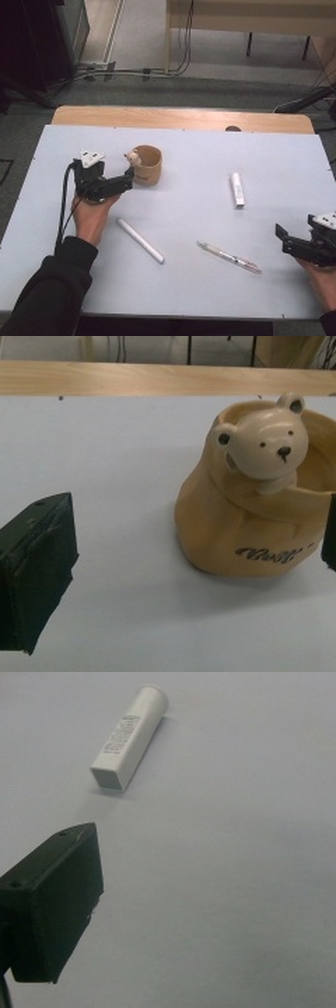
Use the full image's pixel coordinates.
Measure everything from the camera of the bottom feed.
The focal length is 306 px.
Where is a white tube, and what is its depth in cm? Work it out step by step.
Pixel: (129, 737)
Opposite edges: (113, 729), (146, 747)
Span in pixels = √((146 − 113)² + (747 − 729)²) = 38 px
Real span ≈ 2.5 cm
Depth = focal length × real span ÷ span in pixels = 306 × 2.5 ÷ 38 = 20.1 cm
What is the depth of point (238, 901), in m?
0.153
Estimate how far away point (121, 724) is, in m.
0.208
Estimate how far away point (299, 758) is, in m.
0.212
